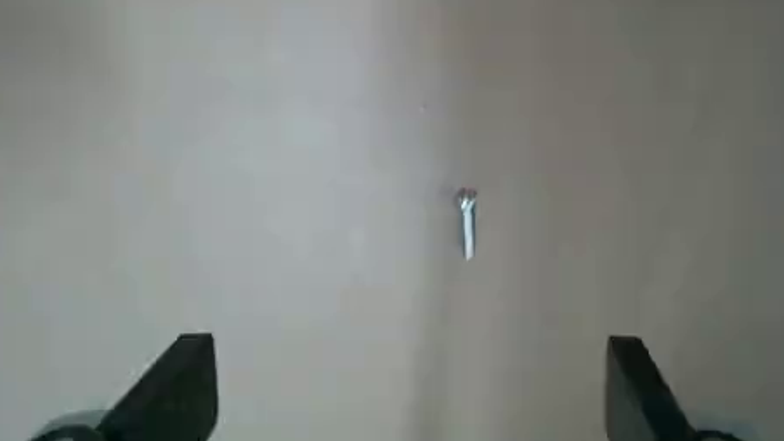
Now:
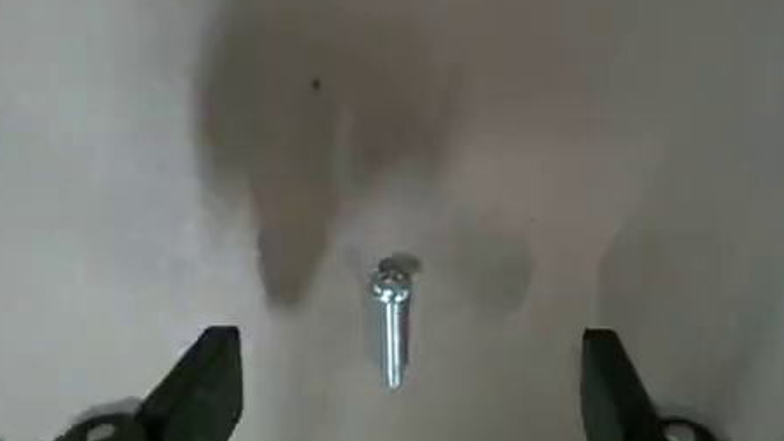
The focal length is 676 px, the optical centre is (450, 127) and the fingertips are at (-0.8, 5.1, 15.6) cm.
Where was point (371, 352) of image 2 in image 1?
[454, 240]
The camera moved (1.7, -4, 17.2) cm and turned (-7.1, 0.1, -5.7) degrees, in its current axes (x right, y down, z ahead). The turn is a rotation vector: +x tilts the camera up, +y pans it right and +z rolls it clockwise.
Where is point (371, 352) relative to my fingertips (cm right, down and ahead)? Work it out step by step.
Same point in image 1: (454, 240)
Lens distortion: small
Corrected for the turn = (454, 240) rotated by (7.1, -0.1, 5.7) degrees = (446, 155)
Parallax in y = 155 - 352 = -197 px
Pixels from centre = 155 - 127 = 28 px
Depth = (focal length * move down - pixels from centre * move ahead) / parallax = (676 * (-4) - 28 * 17.2) / (-197) = (-2704 - 481.6) / (-197) = -3185.6 / (-197) = 16.2 cm
Right of the camera = (x - centre x) * depth / focal length = (371 - 450) * 16.2 / 676 = -1.9 cm
Down from the camera = (y - centre y) * depth / focal length = (352 - 127) * 16.2 / 676 = 5.4 cm
Offset = (right, down, depth) - fingertips = (-1.9, 5.4, 16.2) - (-0.8, 5.1, 15.6) = (-1.1, 0.3, 0.6) cm
Between the fingers? yes
